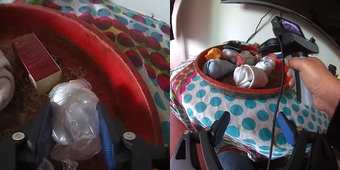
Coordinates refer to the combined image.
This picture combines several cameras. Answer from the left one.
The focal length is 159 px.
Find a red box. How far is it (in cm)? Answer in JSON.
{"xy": [37, 60], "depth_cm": 15.4}
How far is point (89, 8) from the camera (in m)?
0.27
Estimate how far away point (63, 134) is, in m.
0.11
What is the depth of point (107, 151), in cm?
7.7
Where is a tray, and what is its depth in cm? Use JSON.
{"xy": [125, 58], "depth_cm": 15.5}
